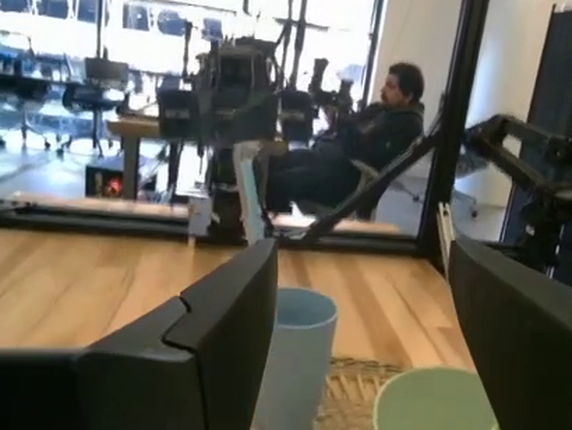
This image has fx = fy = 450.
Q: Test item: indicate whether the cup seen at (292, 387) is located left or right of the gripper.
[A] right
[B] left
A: B
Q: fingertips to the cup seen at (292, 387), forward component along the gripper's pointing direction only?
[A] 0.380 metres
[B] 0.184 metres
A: B
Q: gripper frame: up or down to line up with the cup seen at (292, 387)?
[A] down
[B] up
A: A
